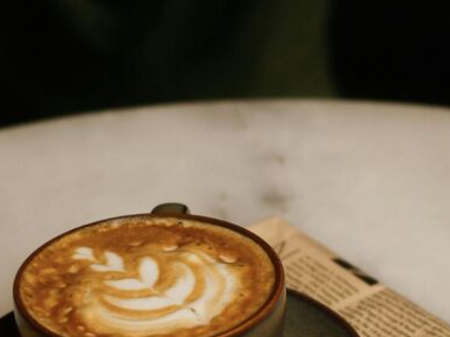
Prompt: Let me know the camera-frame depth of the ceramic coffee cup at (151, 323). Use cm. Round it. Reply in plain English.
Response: That's 68 cm.

